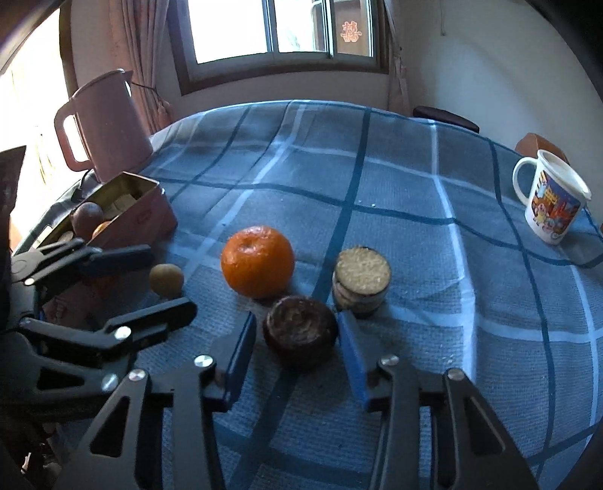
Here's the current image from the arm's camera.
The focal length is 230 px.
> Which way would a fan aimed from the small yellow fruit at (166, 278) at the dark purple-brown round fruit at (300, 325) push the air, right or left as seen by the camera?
right
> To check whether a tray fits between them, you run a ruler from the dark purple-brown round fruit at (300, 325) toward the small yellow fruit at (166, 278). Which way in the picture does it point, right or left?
left
